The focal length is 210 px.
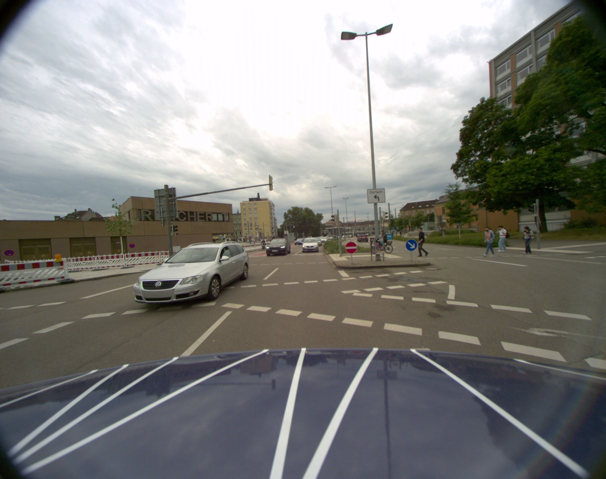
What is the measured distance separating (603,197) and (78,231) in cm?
4589

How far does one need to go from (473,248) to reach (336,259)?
14.6 metres

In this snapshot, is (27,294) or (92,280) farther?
(92,280)

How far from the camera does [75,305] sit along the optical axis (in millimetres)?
6110

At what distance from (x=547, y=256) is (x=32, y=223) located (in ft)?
131

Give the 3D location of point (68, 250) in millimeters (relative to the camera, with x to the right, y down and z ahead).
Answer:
(-23390, 833, 21082)

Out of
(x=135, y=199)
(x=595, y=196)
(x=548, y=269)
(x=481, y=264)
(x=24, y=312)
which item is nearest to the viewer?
(x=24, y=312)

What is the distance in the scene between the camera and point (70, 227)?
21224 mm

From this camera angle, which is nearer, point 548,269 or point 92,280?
point 548,269

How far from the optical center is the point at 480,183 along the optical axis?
27.1 m

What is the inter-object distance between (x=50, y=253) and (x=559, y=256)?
4019 centimetres

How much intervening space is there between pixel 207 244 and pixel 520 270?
1265 inches

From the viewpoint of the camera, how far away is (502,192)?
790 inches

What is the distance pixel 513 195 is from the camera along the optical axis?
21.8 m

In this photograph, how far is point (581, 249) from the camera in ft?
45.5

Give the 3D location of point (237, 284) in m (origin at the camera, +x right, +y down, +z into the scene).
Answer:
(-2.50, 1.61, 7.97)

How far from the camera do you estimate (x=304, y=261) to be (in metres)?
14.7

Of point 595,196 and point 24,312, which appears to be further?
point 595,196

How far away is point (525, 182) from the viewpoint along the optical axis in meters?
18.6

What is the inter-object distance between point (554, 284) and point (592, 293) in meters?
0.92

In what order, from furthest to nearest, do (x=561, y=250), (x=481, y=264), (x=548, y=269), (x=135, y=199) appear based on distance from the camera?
1. (x=135, y=199)
2. (x=561, y=250)
3. (x=481, y=264)
4. (x=548, y=269)

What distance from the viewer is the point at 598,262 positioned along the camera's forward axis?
10.00 m

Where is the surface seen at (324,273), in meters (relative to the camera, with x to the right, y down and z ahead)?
(0.96, 1.45, 9.93)
